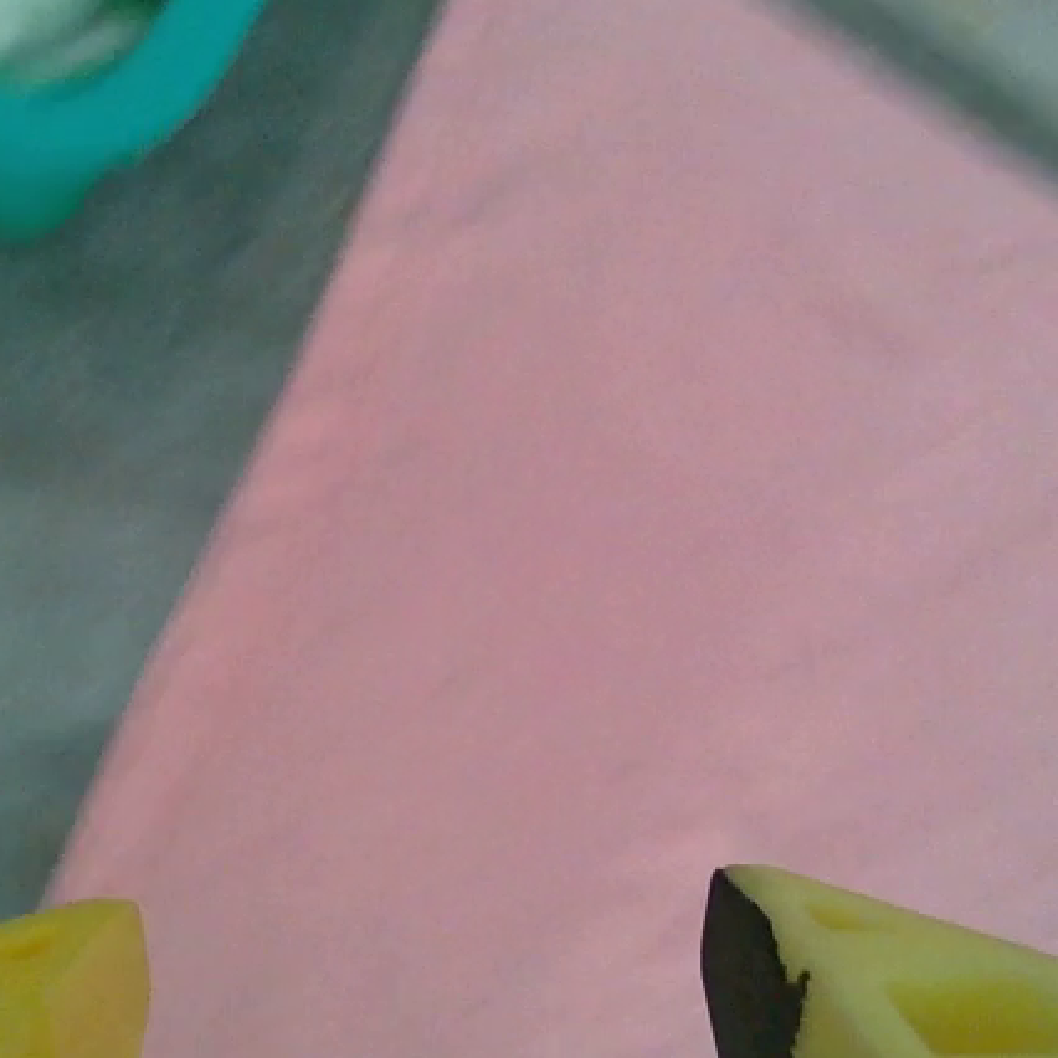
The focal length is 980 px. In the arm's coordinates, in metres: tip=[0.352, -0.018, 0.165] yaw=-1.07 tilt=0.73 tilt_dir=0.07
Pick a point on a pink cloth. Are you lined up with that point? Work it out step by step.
Pink cloth: pixel (728, 492)
Where the gripper would land, going straight down: (207, 823)
Gap right in the image ≈ 0.160 m
Gap up in the image ≈ 0.096 m
Image right, in the arm's axes = (cos(yaw), sin(yaw)) = (cos(-1.07), sin(-1.07)) = (0.480, -0.877)
Image up, in the arm's axes = (-sin(yaw), cos(yaw)) = (0.877, 0.480)
Move = gap right × image right + gap up × image up = 0.160 × (0.480, -0.877) + 0.096 × (0.877, 0.480) = (0.161, -0.094) m
New position = tip + move = (0.352, -0.018) + (0.161, -0.094) = (0.513, -0.112) m
Distance to move = √(0.161² + (-0.094)²) = 0.186 m
Lined up (within 0.02 m)? 0.186 ≥ 0.02, so no
